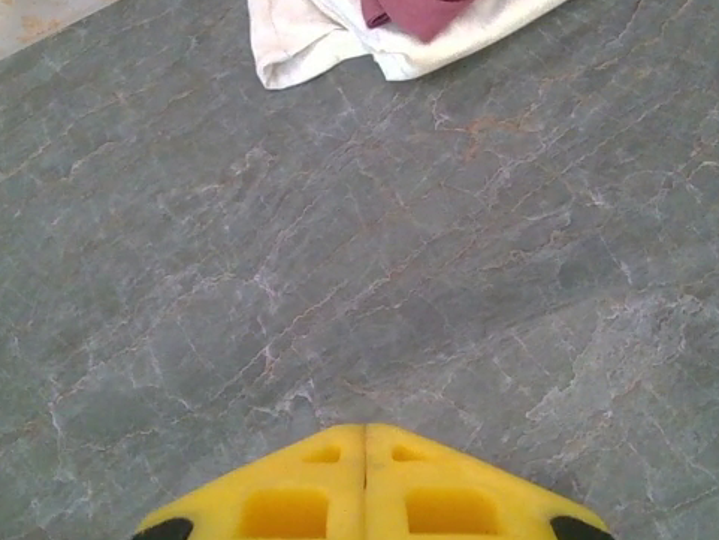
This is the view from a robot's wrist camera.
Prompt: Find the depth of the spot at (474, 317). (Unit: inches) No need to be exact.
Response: 12 in

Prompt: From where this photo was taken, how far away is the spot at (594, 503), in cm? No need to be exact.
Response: 25 cm

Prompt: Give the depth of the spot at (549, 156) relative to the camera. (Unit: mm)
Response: 313 mm

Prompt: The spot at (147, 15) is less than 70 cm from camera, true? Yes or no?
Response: yes

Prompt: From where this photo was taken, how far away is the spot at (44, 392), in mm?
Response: 354 mm

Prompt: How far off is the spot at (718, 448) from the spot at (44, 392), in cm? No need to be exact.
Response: 36 cm

